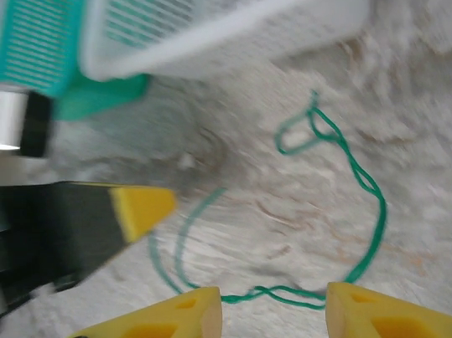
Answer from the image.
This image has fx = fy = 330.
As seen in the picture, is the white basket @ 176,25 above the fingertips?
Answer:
Yes
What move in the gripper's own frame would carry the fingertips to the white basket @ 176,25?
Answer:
Left 9.8 cm, up 7.0 cm, forward 31.0 cm
